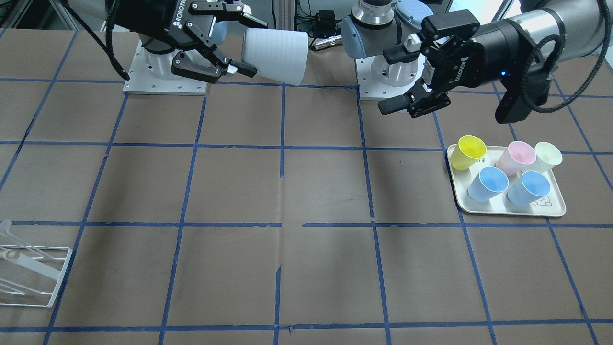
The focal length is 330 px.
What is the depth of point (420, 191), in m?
0.917
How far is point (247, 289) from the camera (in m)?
0.769
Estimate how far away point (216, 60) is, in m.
0.432
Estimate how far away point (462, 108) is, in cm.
108.2
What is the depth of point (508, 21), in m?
0.417
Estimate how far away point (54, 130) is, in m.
0.962
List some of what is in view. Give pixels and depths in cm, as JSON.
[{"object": "white wire cup rack", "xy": [56, 263], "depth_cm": 77.4}, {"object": "blue cup near yellow", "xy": [490, 180], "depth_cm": 89.8}, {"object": "pink plastic cup", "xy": [519, 155], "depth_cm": 93.7}, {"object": "blue cup", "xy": [533, 186], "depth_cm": 89.0}, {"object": "silver flashlight", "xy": [331, 40], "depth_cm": 117.2}, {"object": "yellow plastic cup", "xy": [469, 150], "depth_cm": 94.6}]
